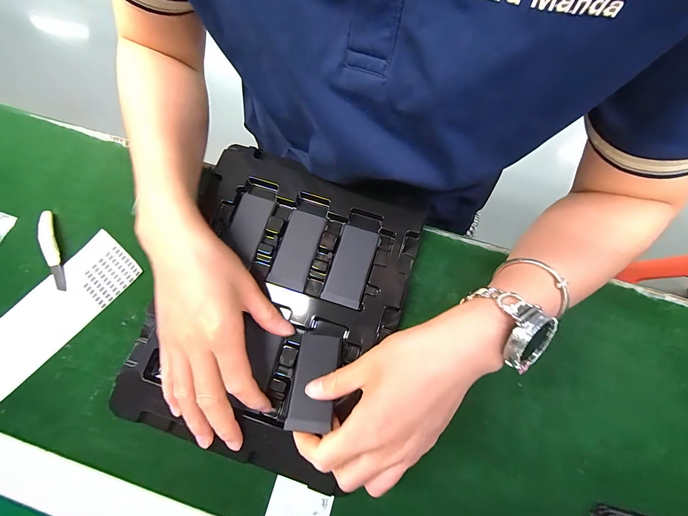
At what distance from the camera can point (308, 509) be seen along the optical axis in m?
0.256

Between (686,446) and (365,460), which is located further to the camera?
(686,446)

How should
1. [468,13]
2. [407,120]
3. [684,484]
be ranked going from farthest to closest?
[684,484], [407,120], [468,13]

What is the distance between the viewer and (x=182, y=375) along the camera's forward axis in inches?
9.32

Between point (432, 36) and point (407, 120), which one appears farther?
point (407, 120)

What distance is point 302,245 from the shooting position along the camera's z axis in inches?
11.89

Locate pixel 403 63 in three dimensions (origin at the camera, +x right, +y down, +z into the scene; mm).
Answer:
(36, -116, 184)

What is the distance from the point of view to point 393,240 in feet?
0.977

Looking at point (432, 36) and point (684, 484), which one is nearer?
point (432, 36)

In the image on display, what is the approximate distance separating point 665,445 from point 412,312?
0.241 metres

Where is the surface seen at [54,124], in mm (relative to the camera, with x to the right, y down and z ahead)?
(-338, -156, 363)

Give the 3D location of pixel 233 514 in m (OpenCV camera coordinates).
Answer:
(-0.091, 0.211, 0.256)

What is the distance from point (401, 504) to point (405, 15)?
1.156 ft

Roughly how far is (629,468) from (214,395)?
34.4cm

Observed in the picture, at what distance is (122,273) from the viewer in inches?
12.19

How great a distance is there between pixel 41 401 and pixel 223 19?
35.3 centimetres

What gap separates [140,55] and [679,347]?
578 mm

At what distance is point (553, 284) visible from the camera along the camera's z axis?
0.230 metres

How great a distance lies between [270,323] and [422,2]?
24.1 centimetres

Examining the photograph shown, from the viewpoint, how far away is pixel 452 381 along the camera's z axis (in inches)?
8.20

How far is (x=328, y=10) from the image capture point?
0.586ft

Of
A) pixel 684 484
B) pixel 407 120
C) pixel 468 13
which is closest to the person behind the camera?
pixel 468 13

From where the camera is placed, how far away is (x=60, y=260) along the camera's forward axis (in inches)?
12.15
